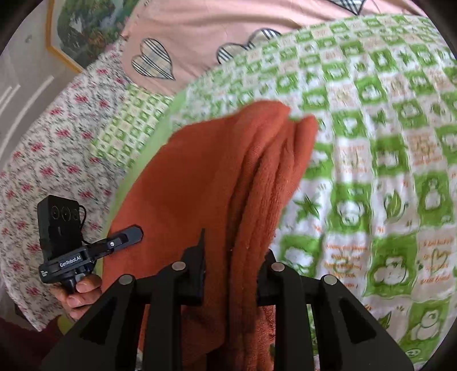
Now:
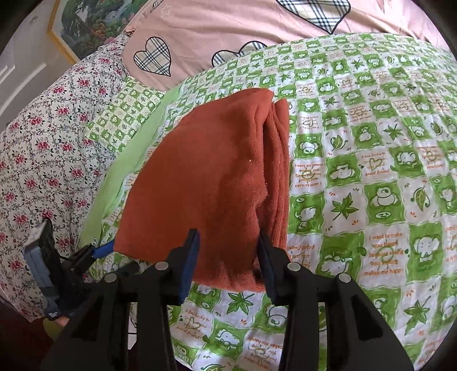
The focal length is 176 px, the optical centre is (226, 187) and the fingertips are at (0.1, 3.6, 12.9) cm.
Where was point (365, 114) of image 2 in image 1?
[433, 153]
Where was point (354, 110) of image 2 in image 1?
[417, 141]
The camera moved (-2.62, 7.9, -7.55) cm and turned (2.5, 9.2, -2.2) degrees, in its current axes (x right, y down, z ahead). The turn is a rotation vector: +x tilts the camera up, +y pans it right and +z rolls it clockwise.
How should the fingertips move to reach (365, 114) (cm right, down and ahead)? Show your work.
Match in image 1: (433, 153)
Lens distortion: too large to triangulate
Depth by eye ≈ 16.6 cm
Right of the camera ≈ 18.7 cm
Down from the camera ≈ -9.9 cm
Offset = (right, down, depth) - fingertips = (18.7, -9.9, 16.6) - (0.1, 3.6, 12.9) = (18.6, -13.5, 3.7) cm
If I closed now, would that point be between the fingertips? no
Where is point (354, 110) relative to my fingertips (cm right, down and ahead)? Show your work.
Match in image 1: (417, 141)
Lens distortion: too large to triangulate
Depth by eye ≈ 18.2 cm
Right of the camera ≈ 18.2 cm
Down from the camera ≈ -11.0 cm
Offset = (right, down, depth) - fingertips = (18.2, -11.0, 18.2) - (0.1, 3.6, 12.9) = (18.1, -14.6, 5.3) cm
If I closed now, would that point be between the fingertips? no
